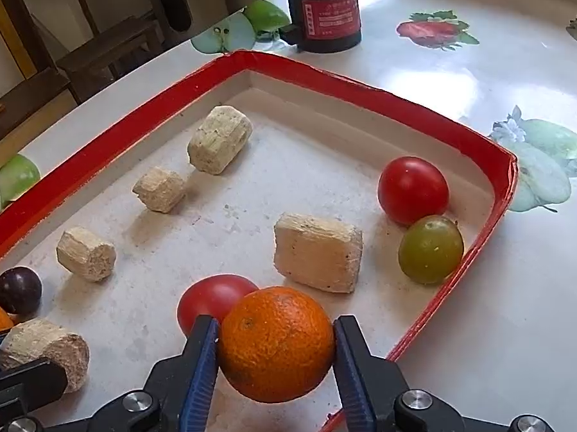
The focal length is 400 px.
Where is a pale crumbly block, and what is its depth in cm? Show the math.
Position in the image: (317, 253)
Edges: (275, 245), (360, 260)
Apparent size = √((360 − 275)² + (260 − 245)²) = 86 px
Actual size ≈ 3.4 cm
Distance from the camera = focal length × actual size ÷ apparent size = 400 × 3.4 ÷ 86 = 15.8 cm
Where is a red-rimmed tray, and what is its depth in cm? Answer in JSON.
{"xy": [331, 129], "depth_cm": 23.0}
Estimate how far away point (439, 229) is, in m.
0.15
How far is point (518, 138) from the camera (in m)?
0.20
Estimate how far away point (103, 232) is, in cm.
21.4
